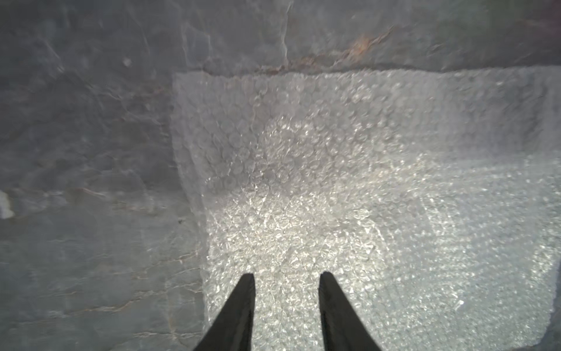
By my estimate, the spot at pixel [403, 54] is sixteen centimetres from the camera.
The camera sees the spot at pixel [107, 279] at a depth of fifteen centimetres.
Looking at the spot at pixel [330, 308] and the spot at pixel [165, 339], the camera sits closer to the spot at pixel [330, 308].
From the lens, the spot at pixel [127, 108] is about thirteen centimetres away.
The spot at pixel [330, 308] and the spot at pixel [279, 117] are twelve centimetres apart.
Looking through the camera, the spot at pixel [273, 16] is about fourteen centimetres away.
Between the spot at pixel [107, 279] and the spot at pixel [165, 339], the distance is seven centimetres.
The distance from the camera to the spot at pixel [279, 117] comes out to fifteen centimetres.
